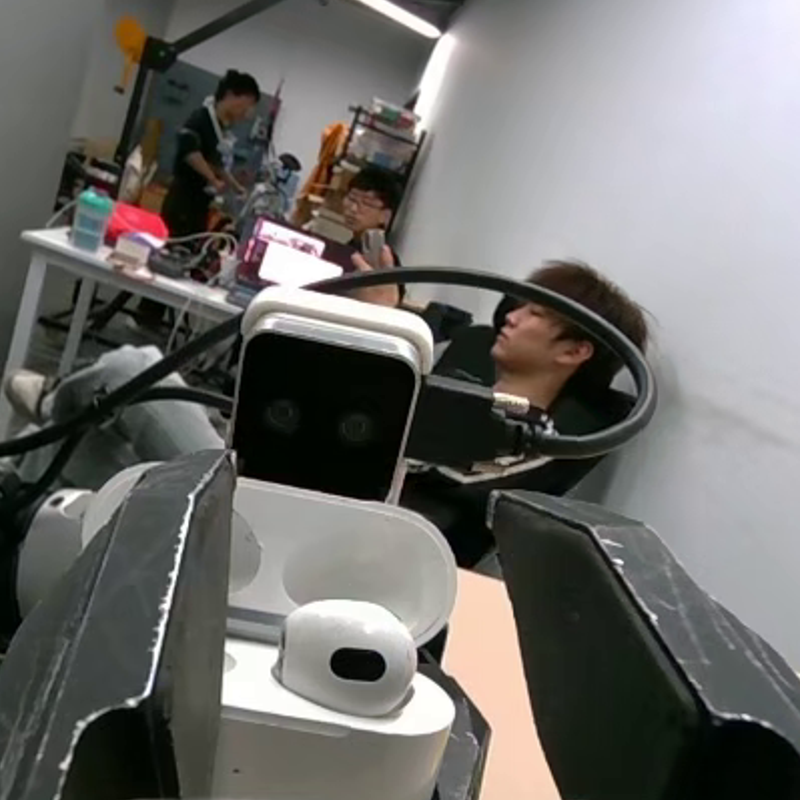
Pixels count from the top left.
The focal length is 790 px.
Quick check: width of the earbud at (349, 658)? 2.0 cm.
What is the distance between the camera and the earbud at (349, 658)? 11.6 cm.
